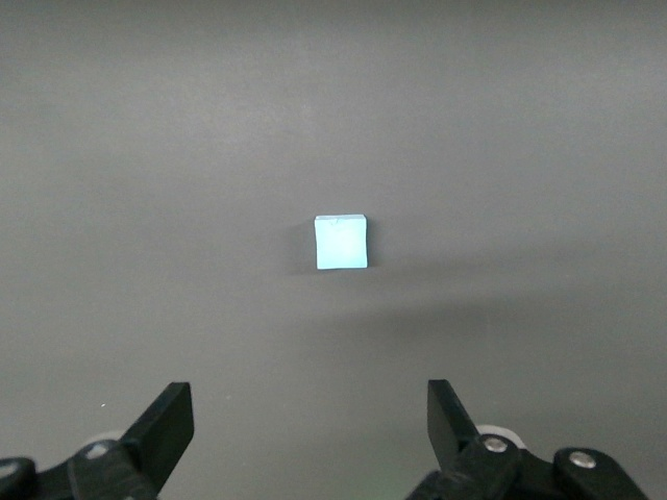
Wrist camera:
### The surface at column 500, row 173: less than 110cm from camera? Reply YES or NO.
YES.

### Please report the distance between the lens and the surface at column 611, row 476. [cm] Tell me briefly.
Roughly 9.2cm.

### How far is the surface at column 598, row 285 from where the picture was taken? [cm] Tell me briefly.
Roughly 54.7cm from the viewpoint.

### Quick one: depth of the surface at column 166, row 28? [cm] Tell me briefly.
48.9cm, roughly.

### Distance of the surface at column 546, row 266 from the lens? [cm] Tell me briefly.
About 54.2cm.

